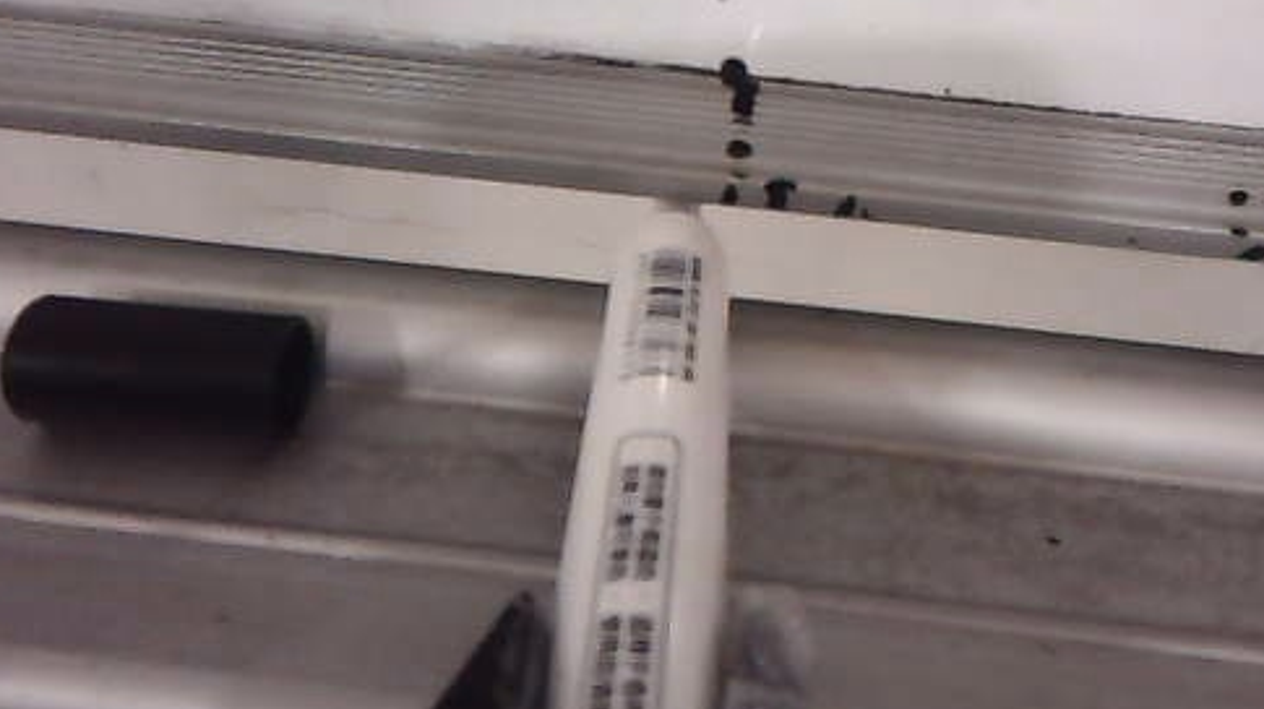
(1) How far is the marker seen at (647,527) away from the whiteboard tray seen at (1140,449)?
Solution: roughly 2.9in
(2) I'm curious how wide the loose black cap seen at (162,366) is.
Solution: roughly 0.6in
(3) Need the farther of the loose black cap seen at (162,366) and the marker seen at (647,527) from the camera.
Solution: the loose black cap
